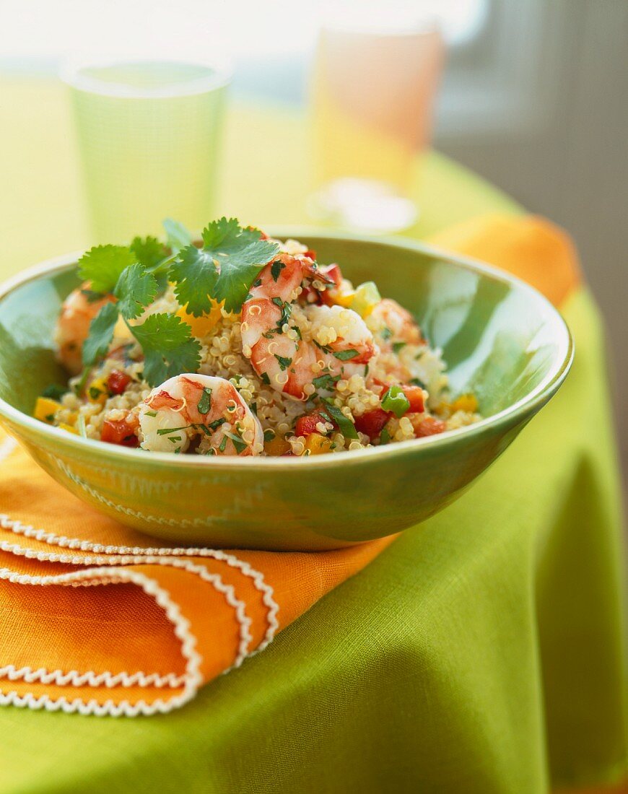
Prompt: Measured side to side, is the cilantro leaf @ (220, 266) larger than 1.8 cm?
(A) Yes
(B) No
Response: A

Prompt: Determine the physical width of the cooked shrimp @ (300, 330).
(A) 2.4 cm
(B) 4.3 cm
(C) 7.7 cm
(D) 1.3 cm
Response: B

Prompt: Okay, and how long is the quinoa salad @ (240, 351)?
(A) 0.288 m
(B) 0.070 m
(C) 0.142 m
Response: C

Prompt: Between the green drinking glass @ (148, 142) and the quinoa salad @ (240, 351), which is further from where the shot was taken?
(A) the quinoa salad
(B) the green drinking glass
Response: B

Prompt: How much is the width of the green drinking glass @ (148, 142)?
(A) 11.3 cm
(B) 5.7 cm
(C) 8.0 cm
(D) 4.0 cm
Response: C

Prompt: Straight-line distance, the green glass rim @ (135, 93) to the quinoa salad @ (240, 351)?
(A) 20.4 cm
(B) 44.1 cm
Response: A

